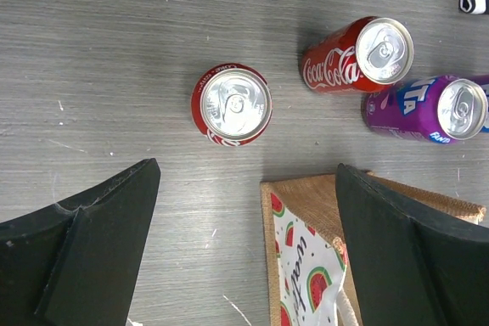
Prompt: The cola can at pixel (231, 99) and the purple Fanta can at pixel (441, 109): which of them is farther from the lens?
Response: The purple Fanta can

